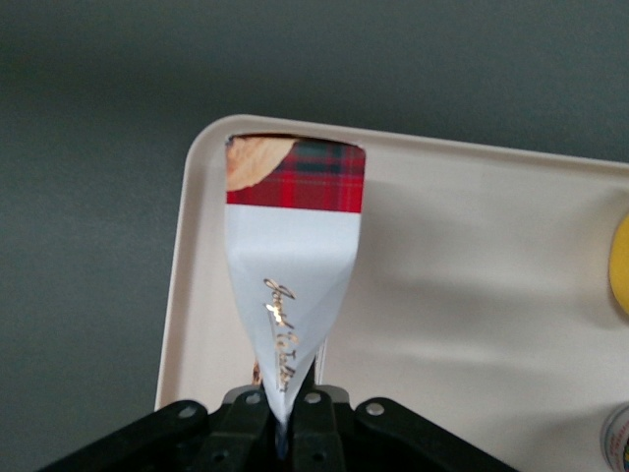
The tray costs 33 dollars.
Query: Distance, the cream-white low-rimmed tray near (188, 296) to the spot near (292, 256)?
Result: About 146 millimeters, straight-line.
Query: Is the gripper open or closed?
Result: The gripper is closed on a white and red plaid item.
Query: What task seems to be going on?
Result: Picking up or placing a packaged item at a tray
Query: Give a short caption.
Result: Gripper holding a plaid-topped white package over a tray
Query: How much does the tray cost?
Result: The tray costs 33 dollars.
Query: nearer the camera? the spot near (292, 256) or the surface at (242, 446)
Result: the surface at (242, 446)
